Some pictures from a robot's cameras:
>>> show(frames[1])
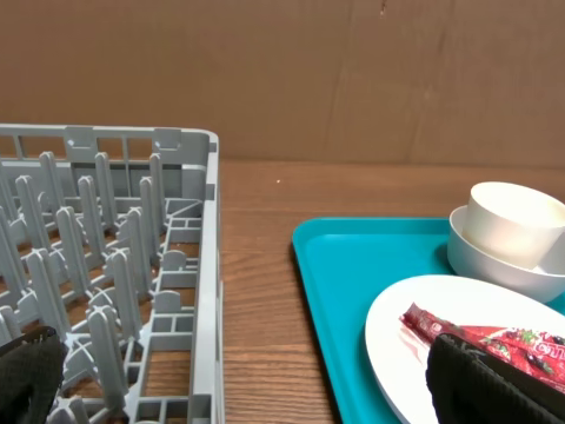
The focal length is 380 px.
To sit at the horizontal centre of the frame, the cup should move left.
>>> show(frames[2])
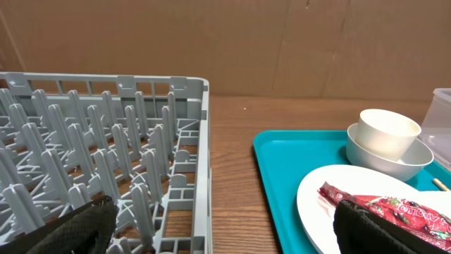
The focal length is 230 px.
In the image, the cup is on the right.
